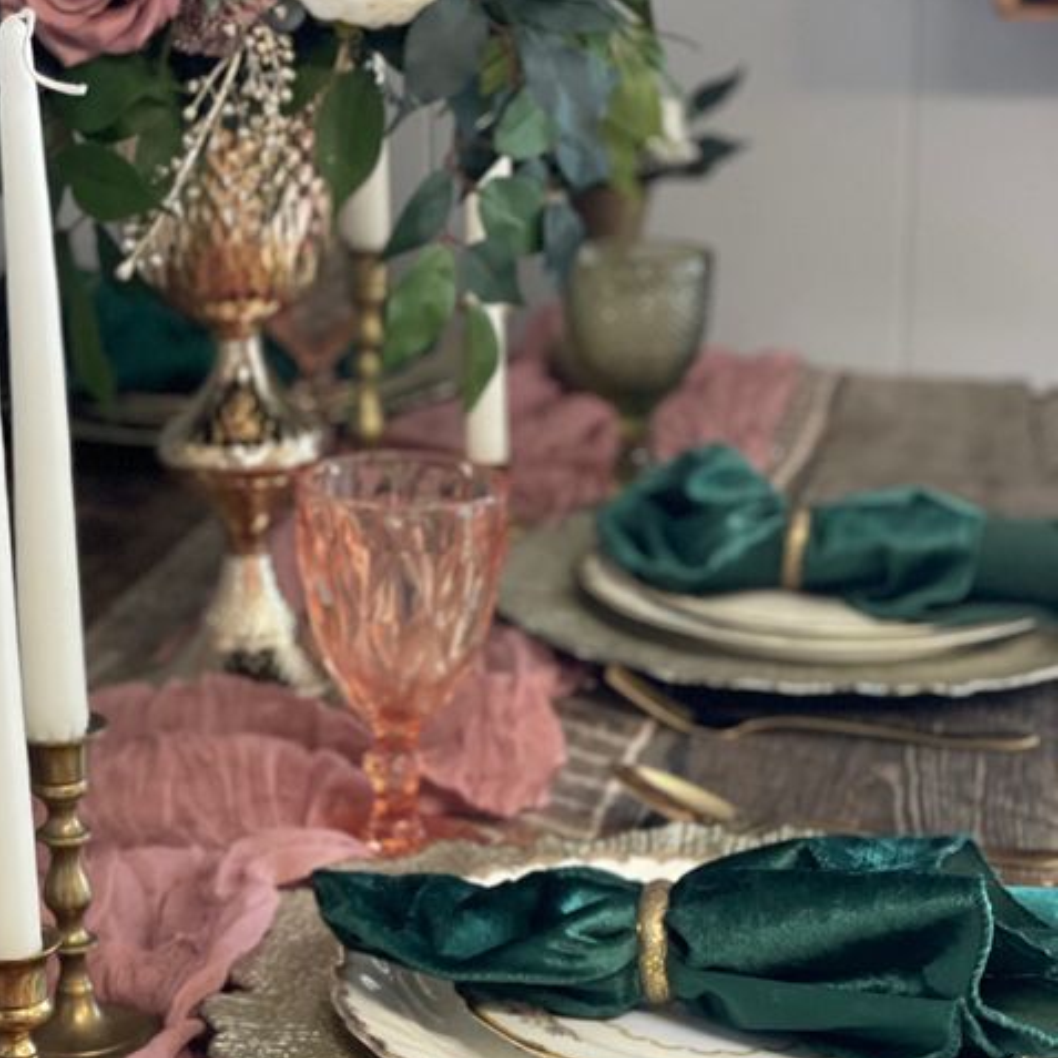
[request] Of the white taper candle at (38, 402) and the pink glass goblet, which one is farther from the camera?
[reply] I'd go with the pink glass goblet.
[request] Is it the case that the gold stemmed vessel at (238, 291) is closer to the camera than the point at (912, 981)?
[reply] no
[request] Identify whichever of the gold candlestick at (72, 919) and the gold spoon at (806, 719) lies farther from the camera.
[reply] The gold spoon is further.
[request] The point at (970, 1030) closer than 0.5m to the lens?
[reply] no
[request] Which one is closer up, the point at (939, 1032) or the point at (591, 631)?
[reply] The point at (939, 1032), I think.
